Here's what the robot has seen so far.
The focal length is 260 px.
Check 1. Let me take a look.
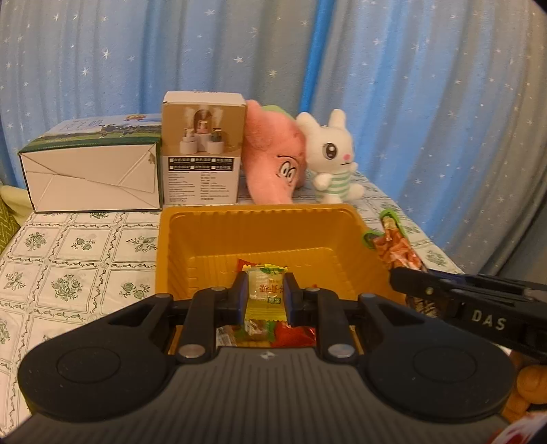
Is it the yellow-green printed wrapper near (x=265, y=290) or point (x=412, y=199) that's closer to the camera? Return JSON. {"estimate": "yellow-green printed wrapper near (x=265, y=290)"}
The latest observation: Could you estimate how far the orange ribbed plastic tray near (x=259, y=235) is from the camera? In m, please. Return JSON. {"estimate_m": 0.347}
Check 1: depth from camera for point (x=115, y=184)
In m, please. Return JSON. {"estimate_m": 0.361}
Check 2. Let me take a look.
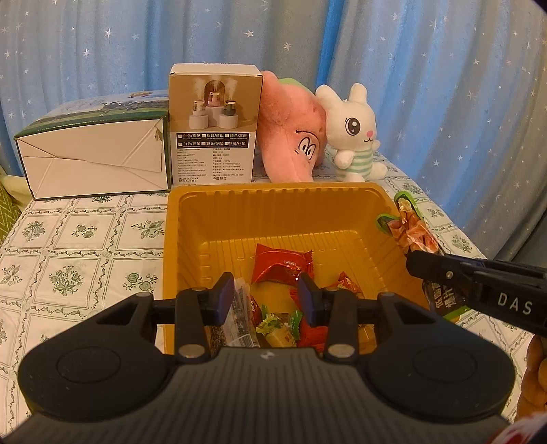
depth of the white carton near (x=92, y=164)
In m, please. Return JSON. {"estimate_m": 0.315}
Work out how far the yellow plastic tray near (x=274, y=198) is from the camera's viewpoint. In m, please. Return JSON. {"estimate_m": 0.295}
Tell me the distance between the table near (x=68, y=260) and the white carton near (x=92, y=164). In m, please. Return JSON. {"estimate_m": 0.151}
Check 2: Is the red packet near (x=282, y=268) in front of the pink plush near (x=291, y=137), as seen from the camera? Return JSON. {"estimate": true}
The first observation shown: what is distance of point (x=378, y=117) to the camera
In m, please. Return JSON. {"estimate_m": 0.663}
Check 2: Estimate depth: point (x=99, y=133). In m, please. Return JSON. {"estimate_m": 0.292}
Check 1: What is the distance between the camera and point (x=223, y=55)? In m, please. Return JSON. {"estimate_m": 0.560}
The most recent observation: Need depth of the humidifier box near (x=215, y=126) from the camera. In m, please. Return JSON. {"estimate_m": 0.355}
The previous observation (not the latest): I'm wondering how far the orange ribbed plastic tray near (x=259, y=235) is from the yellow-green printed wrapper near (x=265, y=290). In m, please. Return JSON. {"estimate_m": 0.209}
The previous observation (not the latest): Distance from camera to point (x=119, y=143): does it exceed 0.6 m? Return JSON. {"estimate": false}
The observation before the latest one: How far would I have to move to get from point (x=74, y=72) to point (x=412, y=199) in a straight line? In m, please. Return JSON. {"estimate_m": 1.203}
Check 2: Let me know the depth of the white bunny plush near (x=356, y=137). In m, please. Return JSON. {"estimate_m": 0.387}
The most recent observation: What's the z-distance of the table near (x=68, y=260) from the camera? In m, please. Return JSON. {"estimate_m": 0.247}
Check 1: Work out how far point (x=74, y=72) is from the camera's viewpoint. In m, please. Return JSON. {"estimate_m": 0.515}
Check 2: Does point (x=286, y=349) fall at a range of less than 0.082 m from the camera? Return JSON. {"estimate": true}
